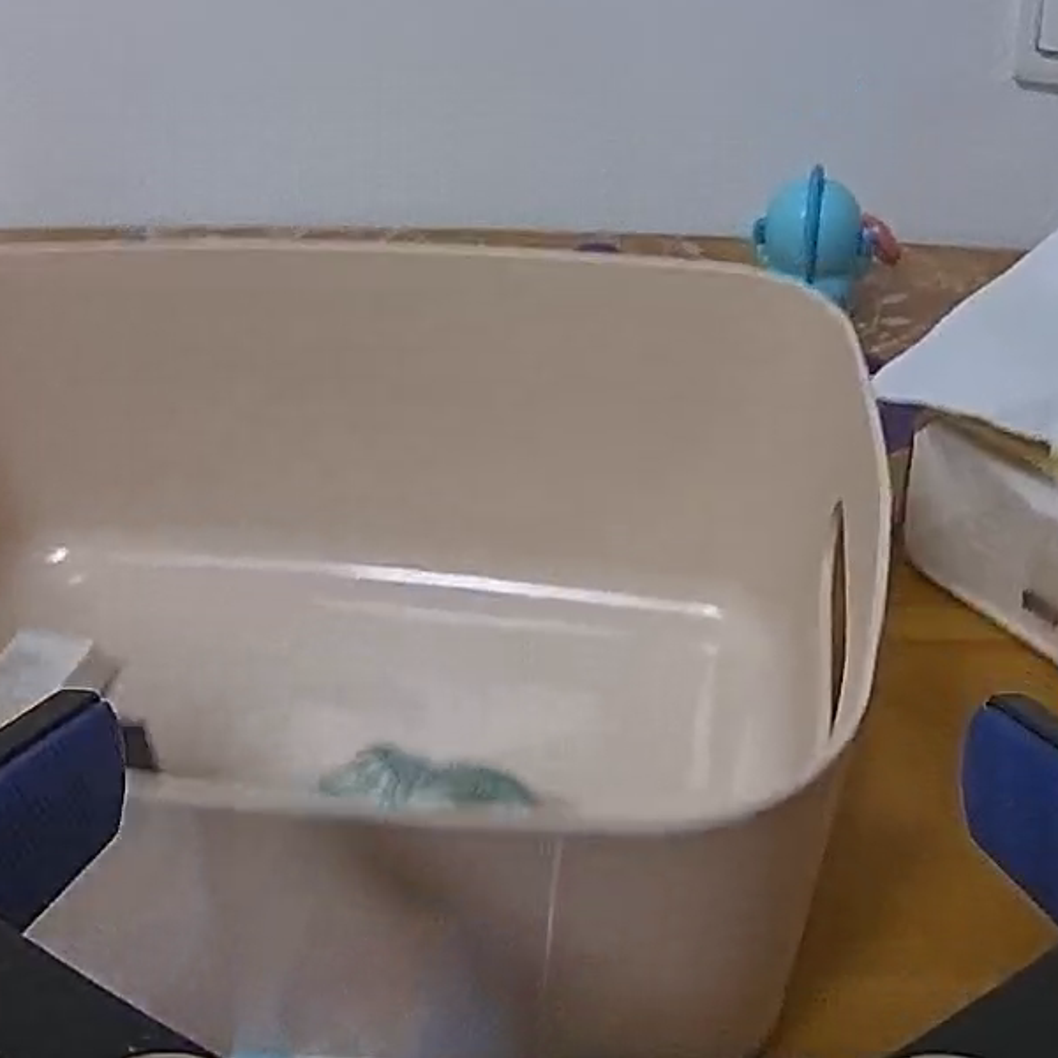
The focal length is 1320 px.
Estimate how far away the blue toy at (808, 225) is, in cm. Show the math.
Actual size ~ 5.2 cm
Edges: (767, 203), (872, 260)
Size in pixels = sqrt((872 - 767)**2 + (260 - 203)**2) = 119 px
Distance = focal length * actual size / size in pixels = 1320 * 5.2 / 119 = 57.7 cm
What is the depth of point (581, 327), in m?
0.38
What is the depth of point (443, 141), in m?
0.66
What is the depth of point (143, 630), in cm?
41.6
